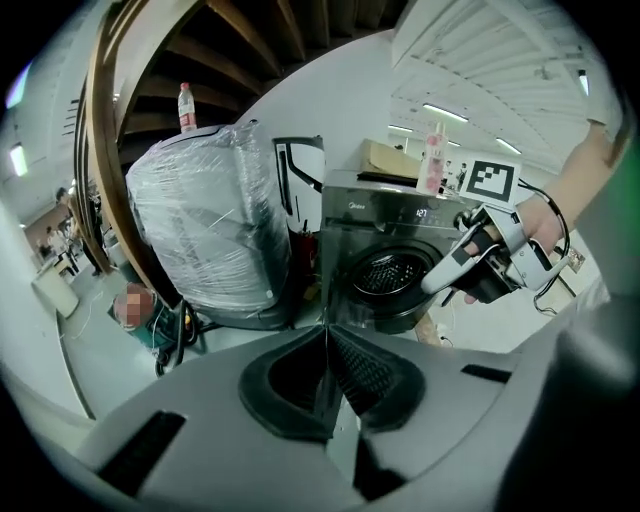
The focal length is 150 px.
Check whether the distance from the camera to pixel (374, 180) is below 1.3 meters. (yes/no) yes
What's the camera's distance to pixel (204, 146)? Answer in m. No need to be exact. approximately 0.35 meters
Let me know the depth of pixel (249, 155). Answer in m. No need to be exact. approximately 0.46 meters
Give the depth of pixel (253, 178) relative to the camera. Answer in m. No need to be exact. approximately 0.52 meters
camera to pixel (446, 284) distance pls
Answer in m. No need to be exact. approximately 0.14 meters
